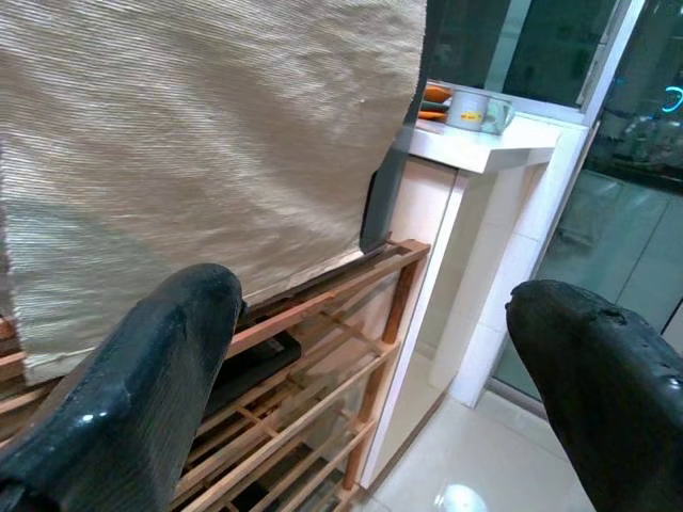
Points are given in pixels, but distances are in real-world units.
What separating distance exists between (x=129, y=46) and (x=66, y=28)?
0.089 ft

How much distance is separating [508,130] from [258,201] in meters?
0.849

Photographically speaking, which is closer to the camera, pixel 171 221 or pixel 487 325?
pixel 171 221

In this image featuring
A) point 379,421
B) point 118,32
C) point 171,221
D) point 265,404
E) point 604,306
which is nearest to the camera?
point 604,306

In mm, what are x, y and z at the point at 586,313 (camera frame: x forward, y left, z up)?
(76, -43, -11)

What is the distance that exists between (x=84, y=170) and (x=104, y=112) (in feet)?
0.103

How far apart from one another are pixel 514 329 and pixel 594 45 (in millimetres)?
1137

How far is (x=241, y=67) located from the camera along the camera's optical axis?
0.264 m

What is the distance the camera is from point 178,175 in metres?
0.261

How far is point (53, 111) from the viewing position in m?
0.201

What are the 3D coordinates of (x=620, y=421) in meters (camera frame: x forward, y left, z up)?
(0.067, -0.043, -0.026)

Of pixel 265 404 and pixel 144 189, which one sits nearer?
pixel 144 189

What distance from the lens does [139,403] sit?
57mm

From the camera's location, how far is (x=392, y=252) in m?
0.629

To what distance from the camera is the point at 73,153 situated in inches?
8.40

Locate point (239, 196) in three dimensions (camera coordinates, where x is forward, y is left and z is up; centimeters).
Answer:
(30.6, 7.4, 3.9)

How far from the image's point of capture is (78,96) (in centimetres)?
20.5

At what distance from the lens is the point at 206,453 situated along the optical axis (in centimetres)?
47.4

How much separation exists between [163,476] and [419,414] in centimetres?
99.9

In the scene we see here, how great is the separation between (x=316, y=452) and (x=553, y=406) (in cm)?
72.4

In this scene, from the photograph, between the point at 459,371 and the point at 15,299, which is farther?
the point at 459,371

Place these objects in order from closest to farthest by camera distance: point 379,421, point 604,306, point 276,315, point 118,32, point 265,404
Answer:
point 604,306, point 118,32, point 276,315, point 265,404, point 379,421

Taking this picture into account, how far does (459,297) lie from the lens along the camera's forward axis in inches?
34.35
